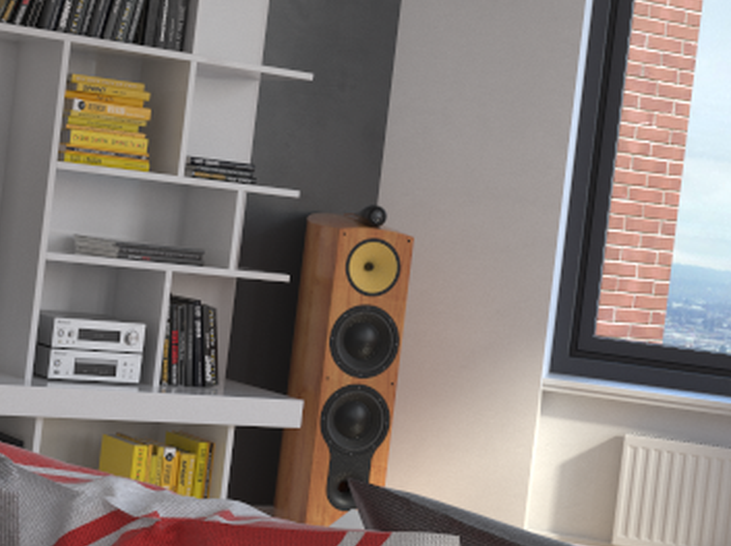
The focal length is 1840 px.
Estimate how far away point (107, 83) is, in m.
5.27
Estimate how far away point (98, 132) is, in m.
5.26
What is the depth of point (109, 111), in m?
5.25
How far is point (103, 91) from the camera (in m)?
5.26
